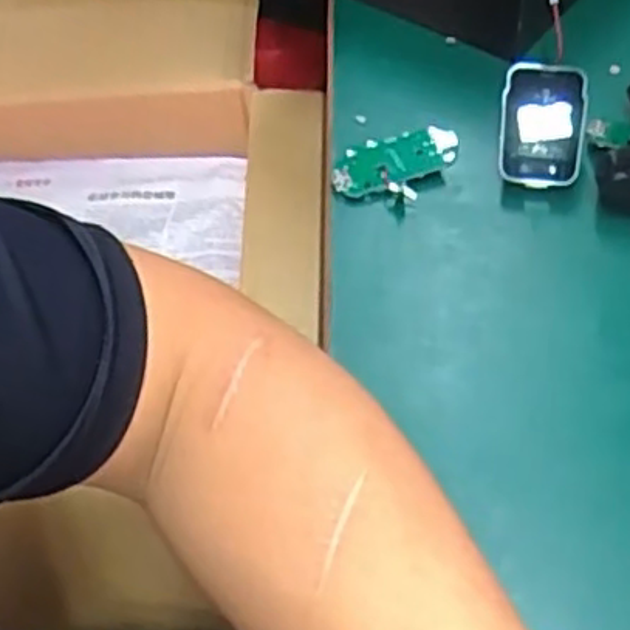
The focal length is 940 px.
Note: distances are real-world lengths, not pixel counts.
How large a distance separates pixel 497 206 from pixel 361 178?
0.255ft

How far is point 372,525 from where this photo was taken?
1.111 ft

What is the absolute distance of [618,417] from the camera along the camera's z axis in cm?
42.4

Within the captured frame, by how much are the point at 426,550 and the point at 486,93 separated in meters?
0.307

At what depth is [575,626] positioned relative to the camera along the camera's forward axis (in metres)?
0.382

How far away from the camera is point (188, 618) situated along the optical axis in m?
0.611

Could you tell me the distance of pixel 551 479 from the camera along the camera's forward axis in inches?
16.33

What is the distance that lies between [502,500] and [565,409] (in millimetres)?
53

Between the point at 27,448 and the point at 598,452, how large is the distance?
242 millimetres

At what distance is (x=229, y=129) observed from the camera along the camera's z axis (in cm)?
78.9

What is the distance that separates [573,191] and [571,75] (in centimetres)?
6.4

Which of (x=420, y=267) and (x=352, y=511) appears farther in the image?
(x=420, y=267)

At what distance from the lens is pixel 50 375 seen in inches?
12.64

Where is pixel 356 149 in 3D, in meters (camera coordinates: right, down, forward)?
(0.025, -0.097, 0.541)

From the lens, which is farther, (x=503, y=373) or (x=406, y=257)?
(x=406, y=257)

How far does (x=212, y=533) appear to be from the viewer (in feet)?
1.156

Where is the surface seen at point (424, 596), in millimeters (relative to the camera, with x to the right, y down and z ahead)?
(39, 98, 328)

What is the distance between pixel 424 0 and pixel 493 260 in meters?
0.204

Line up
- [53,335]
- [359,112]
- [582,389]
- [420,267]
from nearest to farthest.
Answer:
[53,335]
[582,389]
[420,267]
[359,112]

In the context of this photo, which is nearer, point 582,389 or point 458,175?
point 582,389

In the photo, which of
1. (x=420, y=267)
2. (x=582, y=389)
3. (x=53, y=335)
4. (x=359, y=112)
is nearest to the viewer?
(x=53, y=335)

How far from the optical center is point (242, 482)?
1.143 feet

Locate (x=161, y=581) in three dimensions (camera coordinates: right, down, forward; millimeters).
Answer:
(-95, 167, 606)
